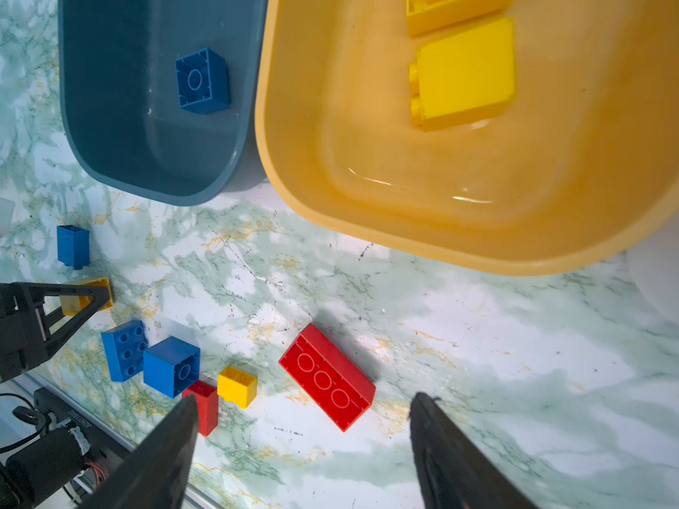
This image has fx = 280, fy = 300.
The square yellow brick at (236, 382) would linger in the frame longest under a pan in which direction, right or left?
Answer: left
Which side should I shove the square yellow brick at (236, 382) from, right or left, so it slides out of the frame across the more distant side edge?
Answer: left
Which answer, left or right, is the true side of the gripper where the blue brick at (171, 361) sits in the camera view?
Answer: left
